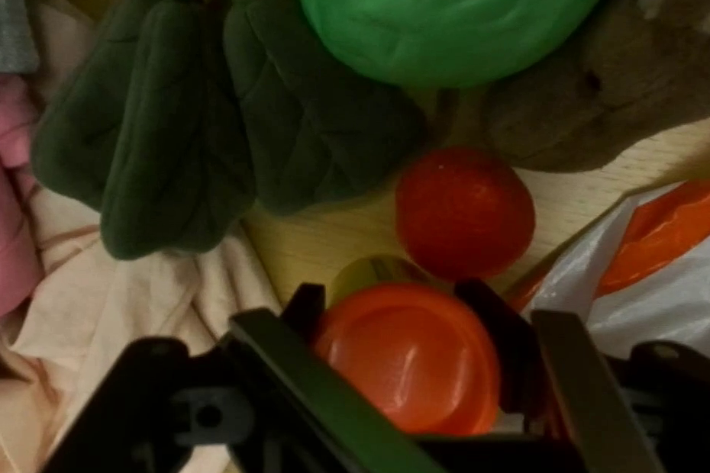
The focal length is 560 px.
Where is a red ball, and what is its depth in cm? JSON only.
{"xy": [463, 210], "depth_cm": 17.6}
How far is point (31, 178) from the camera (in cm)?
19.6
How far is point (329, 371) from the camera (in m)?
0.100
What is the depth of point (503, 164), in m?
0.179
